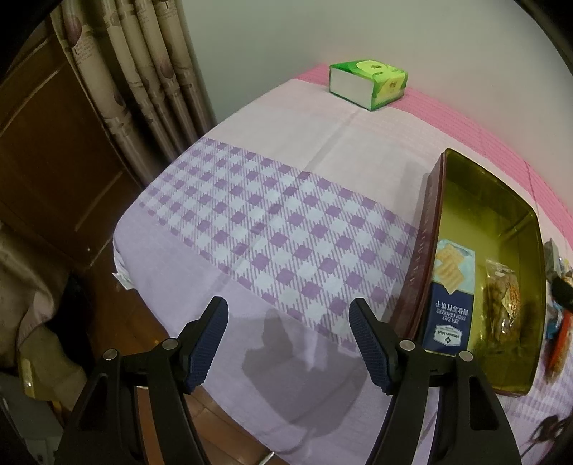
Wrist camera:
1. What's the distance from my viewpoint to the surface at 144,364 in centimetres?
6.1 centimeters
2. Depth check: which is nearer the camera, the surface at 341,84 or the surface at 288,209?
the surface at 288,209
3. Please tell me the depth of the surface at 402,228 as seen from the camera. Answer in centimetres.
20.0 centimeters
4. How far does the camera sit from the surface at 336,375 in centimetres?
14.6 centimeters
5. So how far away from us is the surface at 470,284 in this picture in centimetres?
14.9 centimeters
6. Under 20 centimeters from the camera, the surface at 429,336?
yes
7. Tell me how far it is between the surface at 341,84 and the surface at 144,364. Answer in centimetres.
43.1 centimeters
